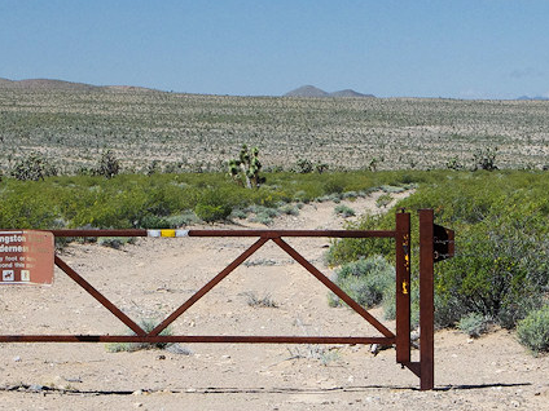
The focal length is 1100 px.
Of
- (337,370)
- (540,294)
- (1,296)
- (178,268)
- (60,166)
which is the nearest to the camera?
(337,370)

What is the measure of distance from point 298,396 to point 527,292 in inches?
184

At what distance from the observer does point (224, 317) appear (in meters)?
15.6

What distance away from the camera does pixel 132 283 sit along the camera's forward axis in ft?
63.8

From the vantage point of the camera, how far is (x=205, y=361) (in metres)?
12.3

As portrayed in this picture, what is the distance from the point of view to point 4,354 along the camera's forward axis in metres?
12.2

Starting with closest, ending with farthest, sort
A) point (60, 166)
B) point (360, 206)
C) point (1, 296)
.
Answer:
point (1, 296) < point (360, 206) < point (60, 166)

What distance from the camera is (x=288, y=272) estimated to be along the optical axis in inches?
813

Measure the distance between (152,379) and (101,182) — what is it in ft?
122

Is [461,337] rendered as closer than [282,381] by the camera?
No

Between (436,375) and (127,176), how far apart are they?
146ft

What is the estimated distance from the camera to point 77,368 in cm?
1153

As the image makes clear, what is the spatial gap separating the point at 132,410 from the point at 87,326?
520cm

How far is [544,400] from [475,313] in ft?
13.2

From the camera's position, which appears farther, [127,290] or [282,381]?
[127,290]

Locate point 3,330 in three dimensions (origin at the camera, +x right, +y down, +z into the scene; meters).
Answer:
(-3.51, 1.62, 14.07)

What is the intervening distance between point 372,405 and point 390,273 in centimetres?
699

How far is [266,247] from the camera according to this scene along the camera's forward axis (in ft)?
82.2

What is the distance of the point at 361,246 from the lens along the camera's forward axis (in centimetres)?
2038

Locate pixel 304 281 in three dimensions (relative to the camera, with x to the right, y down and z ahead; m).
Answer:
(0.51, 1.30, 19.02)

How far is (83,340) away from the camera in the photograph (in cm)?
1009

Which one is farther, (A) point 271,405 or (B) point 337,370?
(B) point 337,370

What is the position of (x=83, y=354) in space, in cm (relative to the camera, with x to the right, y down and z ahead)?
(-218, 171, 1246)
